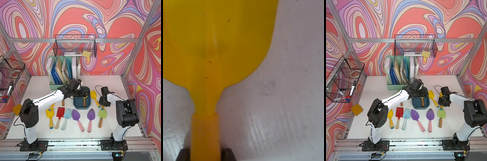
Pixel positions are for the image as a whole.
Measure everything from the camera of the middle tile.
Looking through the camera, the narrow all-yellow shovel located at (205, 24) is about 7.4 cm away.
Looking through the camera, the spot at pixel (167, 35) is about 7.0 cm away.
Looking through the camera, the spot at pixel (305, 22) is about 9.0 cm away.
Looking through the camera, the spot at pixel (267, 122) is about 9.7 cm away.
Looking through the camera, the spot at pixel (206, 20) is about 7.4 cm away.
